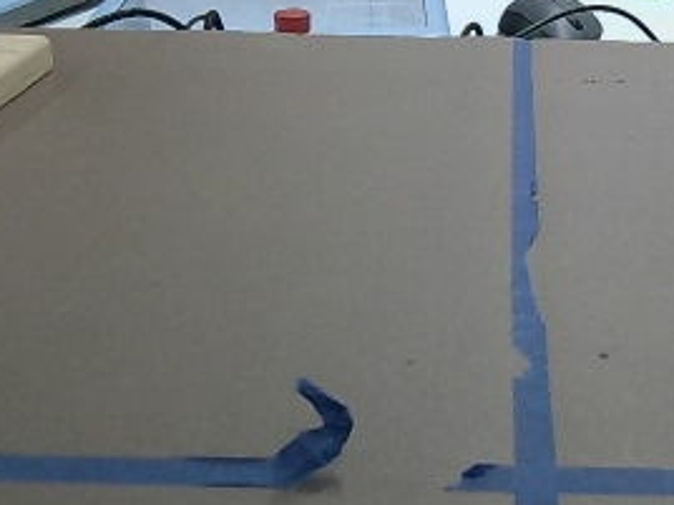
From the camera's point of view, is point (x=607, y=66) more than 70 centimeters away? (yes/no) no
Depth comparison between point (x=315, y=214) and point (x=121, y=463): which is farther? point (x=315, y=214)
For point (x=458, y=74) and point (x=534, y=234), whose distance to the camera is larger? point (x=458, y=74)
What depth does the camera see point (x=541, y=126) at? 50.3 centimeters
